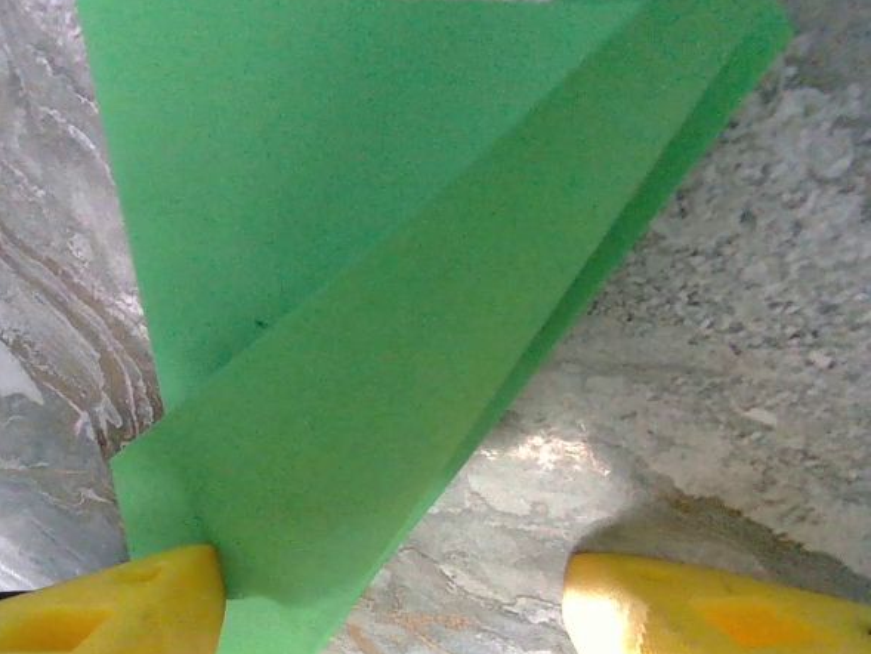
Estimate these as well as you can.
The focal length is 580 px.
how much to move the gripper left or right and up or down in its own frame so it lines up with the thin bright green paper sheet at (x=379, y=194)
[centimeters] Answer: Go 0.4 cm left and 5.8 cm up.
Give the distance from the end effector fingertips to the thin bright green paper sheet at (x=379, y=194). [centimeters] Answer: Something like 5.9 cm.
